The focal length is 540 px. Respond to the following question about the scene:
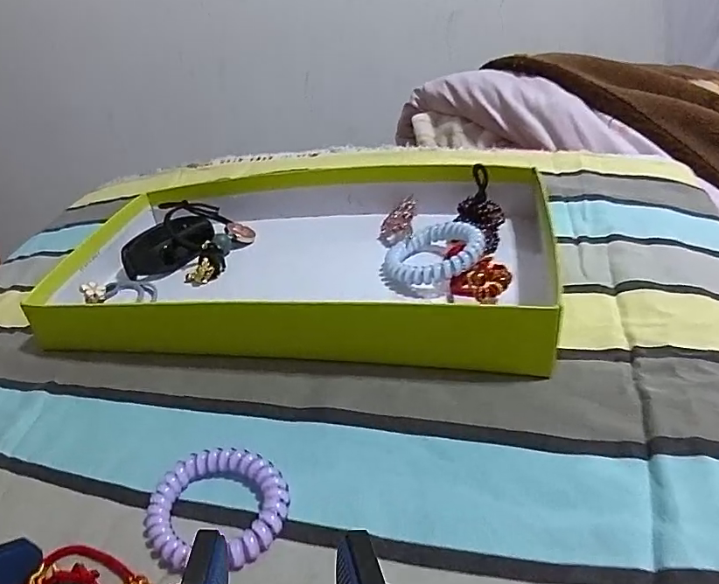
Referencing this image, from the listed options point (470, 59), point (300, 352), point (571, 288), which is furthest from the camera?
point (470, 59)

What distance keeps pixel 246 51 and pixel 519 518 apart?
1.267m

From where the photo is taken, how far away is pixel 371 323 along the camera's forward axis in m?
0.212

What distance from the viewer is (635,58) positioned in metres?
1.452

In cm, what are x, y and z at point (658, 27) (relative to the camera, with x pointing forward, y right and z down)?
(141.2, 98.6, -91.4)

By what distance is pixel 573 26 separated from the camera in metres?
1.357

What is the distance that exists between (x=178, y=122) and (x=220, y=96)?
12.2cm

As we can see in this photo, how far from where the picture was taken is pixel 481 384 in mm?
209

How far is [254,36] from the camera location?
3.874 ft

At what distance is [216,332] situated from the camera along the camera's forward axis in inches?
9.26

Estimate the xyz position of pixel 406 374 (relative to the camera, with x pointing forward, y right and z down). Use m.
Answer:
(0.219, 0.019, 0.033)

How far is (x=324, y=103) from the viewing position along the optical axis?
1313 mm

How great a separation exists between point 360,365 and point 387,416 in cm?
3.2

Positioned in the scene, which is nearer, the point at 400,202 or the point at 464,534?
the point at 464,534

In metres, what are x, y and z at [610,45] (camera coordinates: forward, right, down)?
(1.411, 0.783, -0.795)

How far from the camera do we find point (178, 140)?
1259 mm

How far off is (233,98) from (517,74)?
79.6 centimetres

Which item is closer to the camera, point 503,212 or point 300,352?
point 300,352

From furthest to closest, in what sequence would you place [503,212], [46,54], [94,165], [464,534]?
[94,165] > [46,54] > [503,212] > [464,534]

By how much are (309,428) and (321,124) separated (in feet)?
4.057

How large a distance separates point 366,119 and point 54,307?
47.78 inches

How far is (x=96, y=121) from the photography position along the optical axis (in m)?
1.173

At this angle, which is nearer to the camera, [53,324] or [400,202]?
[53,324]
